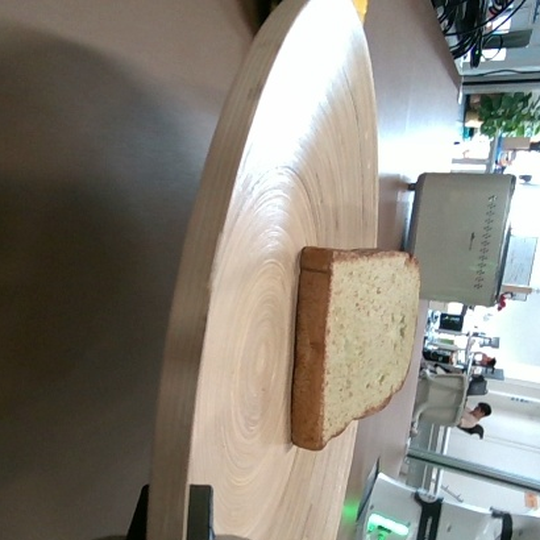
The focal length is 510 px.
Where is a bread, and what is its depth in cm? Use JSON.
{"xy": [358, 295], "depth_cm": 28.2}
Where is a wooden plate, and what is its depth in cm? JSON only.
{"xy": [289, 185], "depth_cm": 22.1}
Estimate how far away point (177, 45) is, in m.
0.27
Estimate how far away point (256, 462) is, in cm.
24.0
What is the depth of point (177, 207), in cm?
29.5
